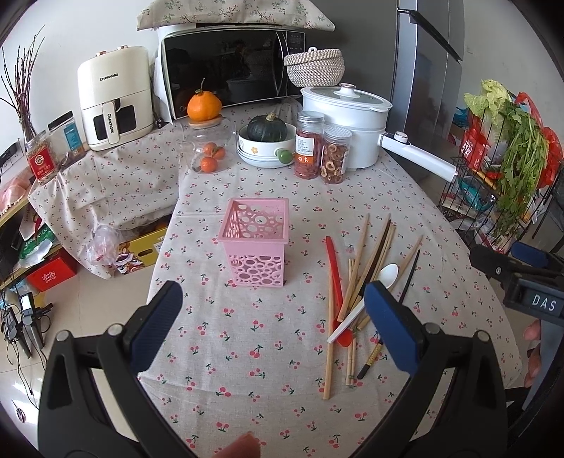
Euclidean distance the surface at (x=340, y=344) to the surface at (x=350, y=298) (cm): 6.5
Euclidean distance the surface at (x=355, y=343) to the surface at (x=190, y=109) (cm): 53.1
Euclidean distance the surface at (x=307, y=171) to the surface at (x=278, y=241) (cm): 29.0
